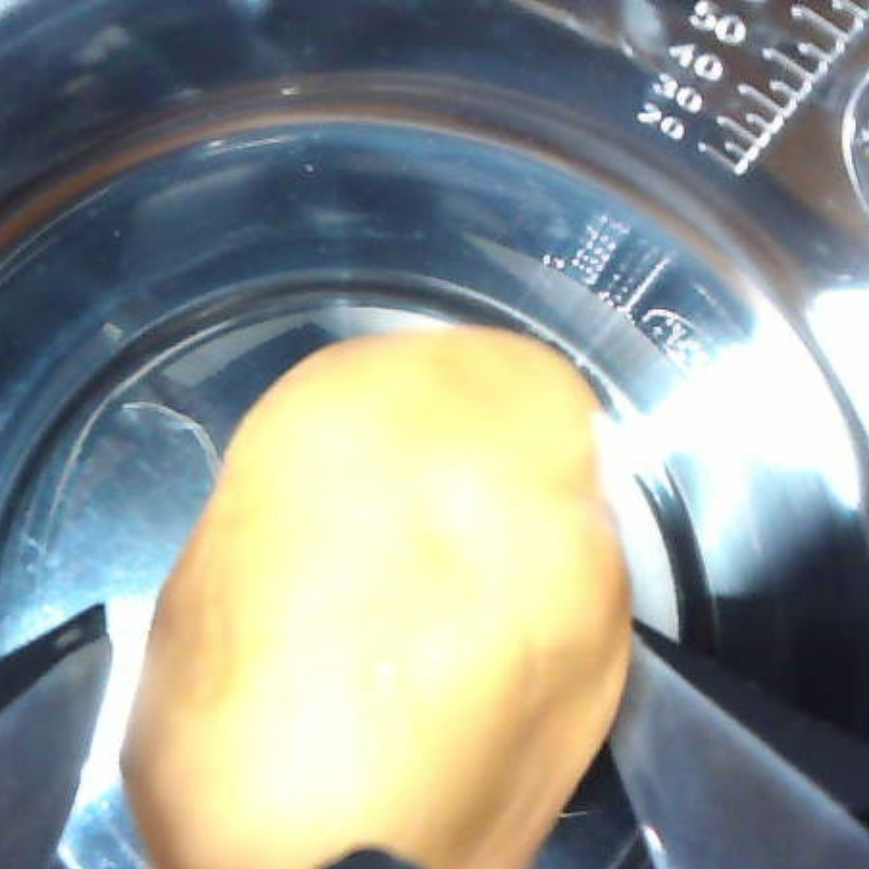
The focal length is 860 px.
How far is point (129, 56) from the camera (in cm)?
12.2
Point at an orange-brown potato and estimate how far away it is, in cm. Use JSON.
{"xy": [389, 596], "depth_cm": 9.4}
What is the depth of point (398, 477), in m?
0.100
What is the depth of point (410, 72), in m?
0.126
